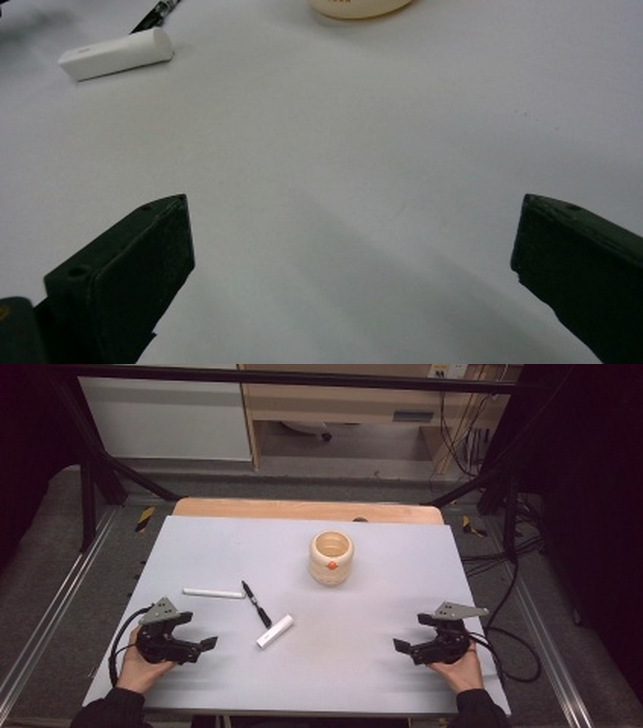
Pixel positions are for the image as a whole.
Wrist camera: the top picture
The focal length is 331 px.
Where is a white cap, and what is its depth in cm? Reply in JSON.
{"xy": [117, 52], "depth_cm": 25.6}
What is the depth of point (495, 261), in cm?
12.5
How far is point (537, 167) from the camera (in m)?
0.144
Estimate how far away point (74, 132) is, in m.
0.233
